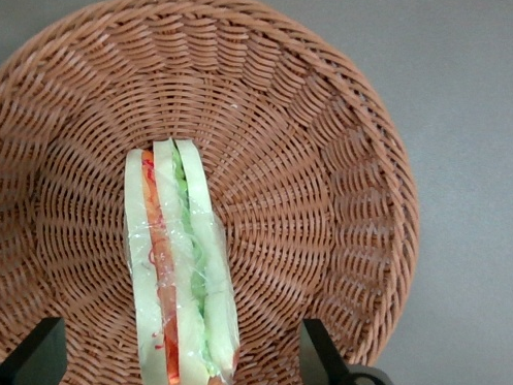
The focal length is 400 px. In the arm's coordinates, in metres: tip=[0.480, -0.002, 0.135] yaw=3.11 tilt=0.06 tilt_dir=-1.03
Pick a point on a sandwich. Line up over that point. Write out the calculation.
Sandwich: at (179, 278)
Where the gripper would land: (192, 294)
Offset right in the image ≈ -0.007 m
Offset up in the image ≈ 0.007 m
Image right, in the arm's axes = (cos(yaw), sin(yaw)) = (cos(3.11), sin(3.11)) = (-1.000, 0.032)
Image up, in the arm's axes = (-sin(yaw), cos(yaw)) = (-0.032, -1.000)
Move = offset right · image right + offset up · image up = -0.007 · (-1.000, 0.032) + 0.007 · (-0.032, -1.000) = (0.007, -0.007) m
Goal = tip + move = (0.480, -0.002) + (0.007, -0.007) = (0.487, -0.009) m
Length of the move = √(0.007² + (-0.007)²) = 0.010 m
Lined up already (within 0.02 m)? 0.010 < 0.02, so yes
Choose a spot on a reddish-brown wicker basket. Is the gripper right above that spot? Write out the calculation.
Reddish-brown wicker basket: at (326, 150)
Where the gripper would land: (192, 294)
Offset right in the image ≈ 0.085 m
Offset up in the image ≈ 0.070 m
Image right, in the arm's axes = (cos(yaw), sin(yaw)) = (cos(3.11), sin(3.11)) = (-1.000, 0.032)
Image up, in the arm's axes = (-sin(yaw), cos(yaw)) = (-0.032, -1.000)
Move = offset right · image right + offset up · image up = 0.085 · (-1.000, 0.032) + 0.070 · (-0.032, -1.000) = (-0.087, -0.067) m
Goal = tip + move = (0.480, -0.002) + (-0.087, -0.067) = (0.393, -0.069) m
Length of the move = √((-0.087)² + (-0.067)²) = 0.110 m
Lined up (within 0.02 m)? 0.110 ≥ 0.02, so no
